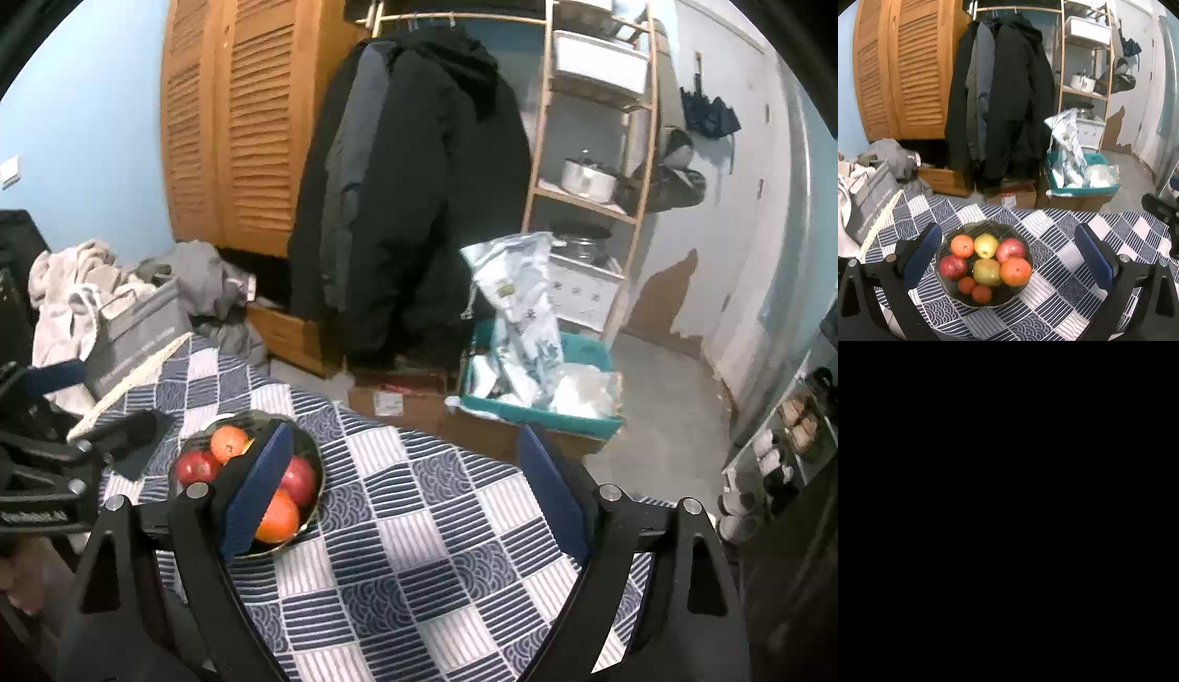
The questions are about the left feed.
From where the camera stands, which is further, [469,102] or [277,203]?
[277,203]

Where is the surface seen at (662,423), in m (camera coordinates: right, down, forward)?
(1.028, 0.337, 0.960)

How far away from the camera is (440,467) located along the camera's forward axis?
17.06 inches

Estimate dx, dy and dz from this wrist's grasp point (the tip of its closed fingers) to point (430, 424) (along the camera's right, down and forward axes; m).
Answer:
(0.067, 0.194, 0.724)

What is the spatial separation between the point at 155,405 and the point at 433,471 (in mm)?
525

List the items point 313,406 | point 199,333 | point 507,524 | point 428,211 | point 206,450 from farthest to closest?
point 199,333 → point 428,211 → point 313,406 → point 206,450 → point 507,524

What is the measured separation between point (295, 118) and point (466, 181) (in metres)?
0.44

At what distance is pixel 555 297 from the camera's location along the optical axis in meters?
0.75

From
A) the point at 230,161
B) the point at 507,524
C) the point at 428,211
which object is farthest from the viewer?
the point at 230,161

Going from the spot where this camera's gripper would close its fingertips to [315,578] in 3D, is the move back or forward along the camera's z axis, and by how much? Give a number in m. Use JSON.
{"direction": "forward", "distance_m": 0.156}

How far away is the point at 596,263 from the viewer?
2.478 ft

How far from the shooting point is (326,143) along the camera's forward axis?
592 mm

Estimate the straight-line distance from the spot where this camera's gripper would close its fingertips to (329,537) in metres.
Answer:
0.31

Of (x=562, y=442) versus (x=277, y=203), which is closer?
(x=562, y=442)

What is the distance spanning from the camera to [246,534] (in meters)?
0.07

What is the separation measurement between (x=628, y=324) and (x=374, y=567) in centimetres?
172.1

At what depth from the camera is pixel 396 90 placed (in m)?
0.49

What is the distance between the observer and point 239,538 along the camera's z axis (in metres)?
0.07

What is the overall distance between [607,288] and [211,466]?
2.874 feet

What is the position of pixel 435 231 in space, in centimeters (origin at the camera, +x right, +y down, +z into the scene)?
(6.1, -22.0, 63.1)

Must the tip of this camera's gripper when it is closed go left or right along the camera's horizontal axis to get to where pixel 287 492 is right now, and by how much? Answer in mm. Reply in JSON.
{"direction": "left", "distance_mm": 140}

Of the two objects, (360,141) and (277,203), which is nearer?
(360,141)

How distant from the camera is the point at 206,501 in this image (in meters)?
0.06

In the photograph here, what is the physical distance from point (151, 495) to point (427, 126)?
792 mm

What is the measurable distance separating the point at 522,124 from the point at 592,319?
23.40 inches

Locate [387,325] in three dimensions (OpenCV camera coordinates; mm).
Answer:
(-39, -30, 728)

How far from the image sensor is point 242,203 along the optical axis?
2.641 feet
